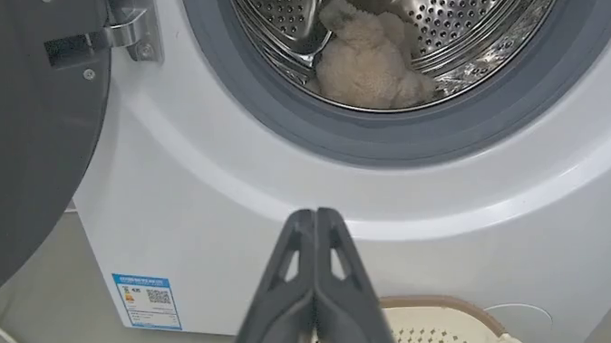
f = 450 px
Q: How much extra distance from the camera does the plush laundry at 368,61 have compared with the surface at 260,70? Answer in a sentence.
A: The camera's distance to the plush laundry at 368,61 is greater than its distance to the surface at 260,70 by 129 mm.
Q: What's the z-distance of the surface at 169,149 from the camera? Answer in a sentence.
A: Along the camera's viewing axis, the surface at 169,149 is 412 mm out.
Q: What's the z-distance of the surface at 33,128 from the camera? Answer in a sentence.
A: The camera depth at the surface at 33,128 is 311 mm.
